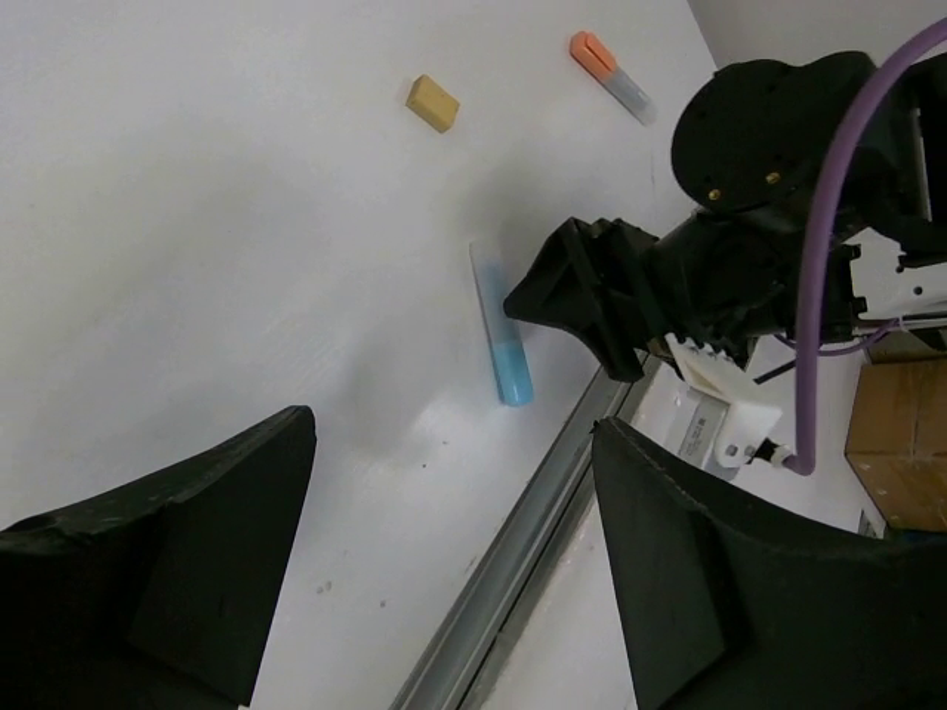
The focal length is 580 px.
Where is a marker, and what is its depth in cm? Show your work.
Pixel: (499, 333)
Edges: (484, 243), (518, 405)
Size in pixels = sqrt((518 - 484)**2 + (405 - 243)**2) = 166 px
Real size ~ 11.9 cm
Depth = focal length * real size / size in pixels = 580 * 11.9 / 166 = 41.6 cm
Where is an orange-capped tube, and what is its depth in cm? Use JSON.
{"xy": [613, 73], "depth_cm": 52.3}
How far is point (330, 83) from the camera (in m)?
0.351
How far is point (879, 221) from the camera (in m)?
0.243
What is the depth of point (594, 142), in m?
0.515
